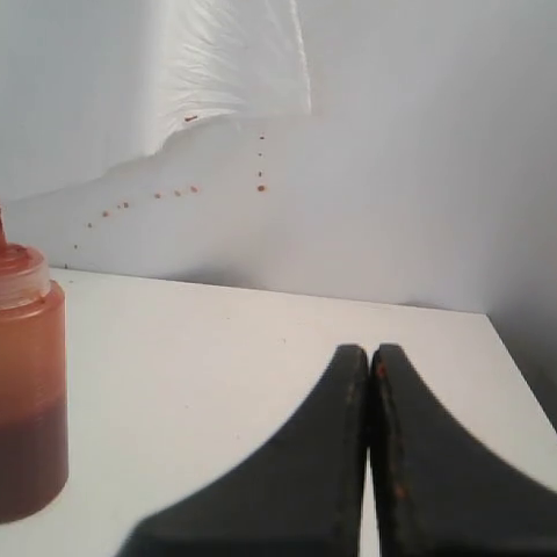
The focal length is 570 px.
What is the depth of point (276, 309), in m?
0.738
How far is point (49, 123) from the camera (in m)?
0.668
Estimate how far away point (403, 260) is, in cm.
79.6
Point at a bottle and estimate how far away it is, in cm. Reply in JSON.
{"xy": [23, 384], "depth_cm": 35.2}
